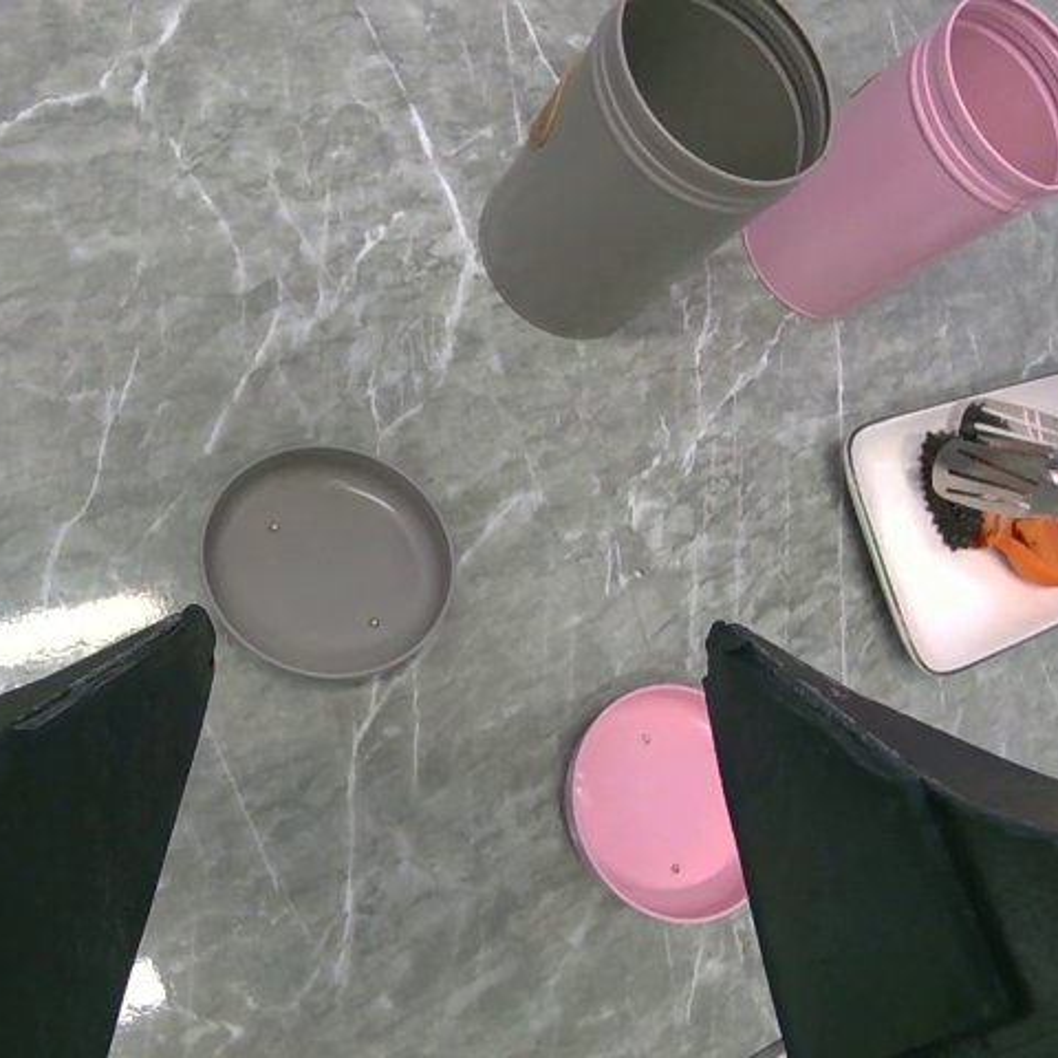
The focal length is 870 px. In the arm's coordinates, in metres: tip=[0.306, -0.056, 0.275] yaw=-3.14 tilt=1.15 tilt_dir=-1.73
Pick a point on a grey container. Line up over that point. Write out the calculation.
Grey container: at (693, 115)
Going straight down, the gripper lands at: (274, 703)
Offset right in the image ≈ 0.167 m
Offset up in the image ≈ 0.284 m
Image right, in the arm's axes = (cos(yaw), sin(yaw)) = (cos(-3.14), sin(-3.14)) = (-1.000, -0.002)
Image up, in the arm's axes = (-sin(yaw), cos(yaw)) = (0.002, -1.000)
Move = offset right · image right + offset up · image up = 0.167 · (-1.000, -0.002) + 0.284 · (0.002, -1.000) = (-0.166, -0.284) m
New position = tip + move = (0.306, -0.056) + (-0.166, -0.284) = (0.140, -0.340) m
Length of the move = √((-0.166)² + (-0.284)²) = 0.329 m
Lined up already (within 0.02 m)? 0.329 ≥ 0.02, so no
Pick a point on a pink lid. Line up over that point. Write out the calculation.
Pink lid: at (649, 816)
Going straight down, the gripper lands at: (274, 703)
Offset right in the image ≈ 0.187 m
Offset up in the image ≈ -0.050 m
Image right, in the arm's axes = (cos(yaw), sin(yaw)) = (cos(-3.14), sin(-3.14)) = (-1.000, -0.002)
Image up, in the arm's axes = (-sin(yaw), cos(yaw)) = (0.002, -1.000)
Move = offset right · image right + offset up · image up = 0.187 · (-1.000, -0.002) + (-0.050) · (0.002, -1.000) = (-0.187, 0.050) m
New position = tip + move = (0.306, -0.056) + (-0.187, 0.050) = (0.119, -0.006) m
Length of the move = √((-0.187)² + 0.050²) = 0.194 m
Lined up already (within 0.02 m)? 0.194 ≥ 0.02, so no
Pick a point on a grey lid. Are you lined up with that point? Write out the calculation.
Grey lid: at (329, 556)
Going straight down, the gripper lands at: (274, 703)
Offset right in the image ≈ 0.019 m
Offset up in the image ≈ 0.068 m
Image right, in the arm's axes = (cos(yaw), sin(yaw)) = (cos(-3.14), sin(-3.14)) = (-1.000, -0.002)
Image up, in the arm's axes = (-sin(yaw), cos(yaw)) = (0.002, -1.000)
Move = offset right · image right + offset up · image up = 0.019 · (-1.000, -0.002) + 0.068 · (0.002, -1.000) = (-0.019, -0.068) m
New position = tip + move = (0.306, -0.056) + (-0.019, -0.068) = (0.287, -0.124) m
Length of the move = √((-0.019)² + (-0.068)²) = 0.071 m
Lined up (within 0.02 m)? 0.071 ≥ 0.02, so no
